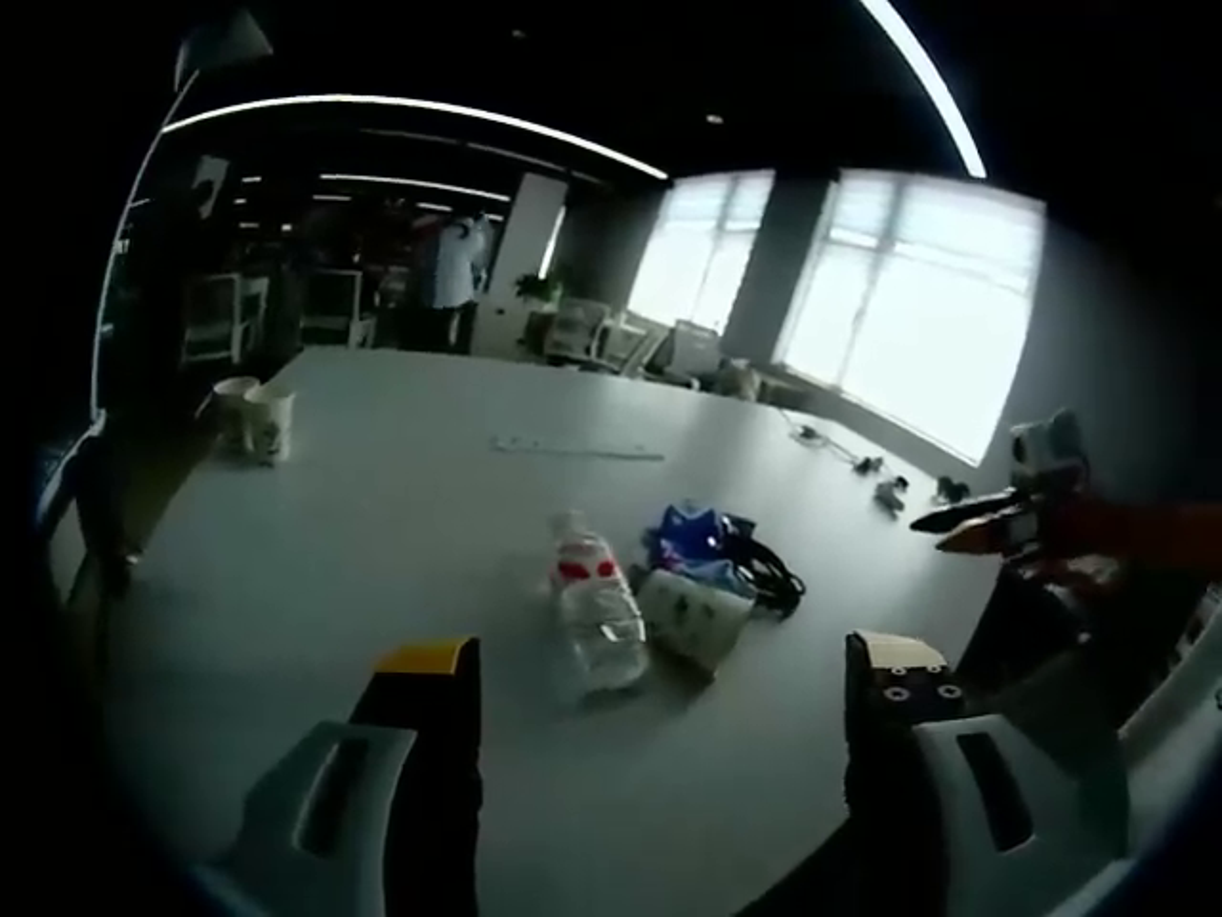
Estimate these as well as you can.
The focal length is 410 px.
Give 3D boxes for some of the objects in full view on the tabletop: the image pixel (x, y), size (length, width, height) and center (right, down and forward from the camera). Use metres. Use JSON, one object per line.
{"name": "clear plastic bottle", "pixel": [600, 616], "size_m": [0.145, 0.046, 0.058], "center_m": [-0.025, 0.107, 0.302]}

